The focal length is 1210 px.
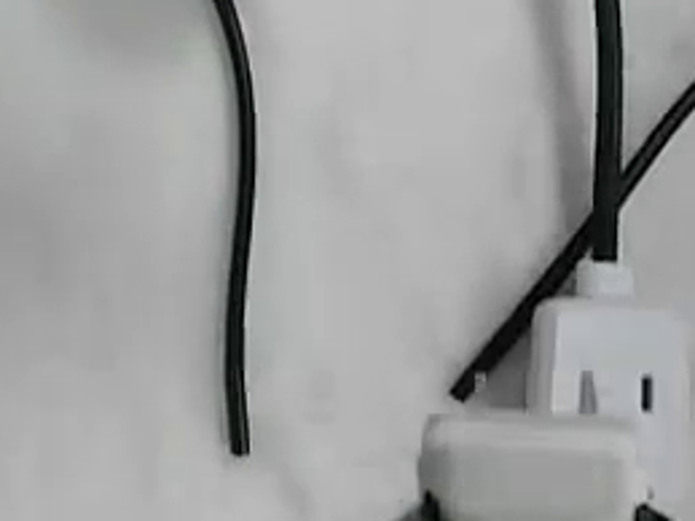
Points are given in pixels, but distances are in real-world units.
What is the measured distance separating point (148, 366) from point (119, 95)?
2.11 inches

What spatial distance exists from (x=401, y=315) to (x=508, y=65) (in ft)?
0.18

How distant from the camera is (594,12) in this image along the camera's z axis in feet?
0.81

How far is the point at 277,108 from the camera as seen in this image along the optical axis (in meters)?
0.25

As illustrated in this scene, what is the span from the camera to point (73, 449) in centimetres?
25.0

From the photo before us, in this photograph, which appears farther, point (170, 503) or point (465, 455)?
point (170, 503)

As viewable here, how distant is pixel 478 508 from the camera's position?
0.12 meters

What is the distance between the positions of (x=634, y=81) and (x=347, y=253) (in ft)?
0.22

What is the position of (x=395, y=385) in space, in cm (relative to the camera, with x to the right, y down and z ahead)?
(1.0, 2.5, 24.6)

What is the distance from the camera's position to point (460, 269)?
24.6 cm

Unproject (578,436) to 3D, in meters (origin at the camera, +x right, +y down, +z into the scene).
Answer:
(0.023, 0.018, 0.122)

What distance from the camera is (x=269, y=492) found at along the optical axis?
0.25 metres

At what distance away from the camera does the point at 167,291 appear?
250 millimetres

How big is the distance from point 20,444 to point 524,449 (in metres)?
0.15

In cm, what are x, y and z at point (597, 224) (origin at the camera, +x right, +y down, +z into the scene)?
(5.0, -0.8, 24.0)

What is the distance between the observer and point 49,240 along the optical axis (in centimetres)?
25.2

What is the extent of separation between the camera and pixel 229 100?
25.0 cm

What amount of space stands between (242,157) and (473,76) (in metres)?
0.05

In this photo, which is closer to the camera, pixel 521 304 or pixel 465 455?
pixel 465 455

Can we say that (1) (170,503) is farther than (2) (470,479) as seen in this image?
Yes

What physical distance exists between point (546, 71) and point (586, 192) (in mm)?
26
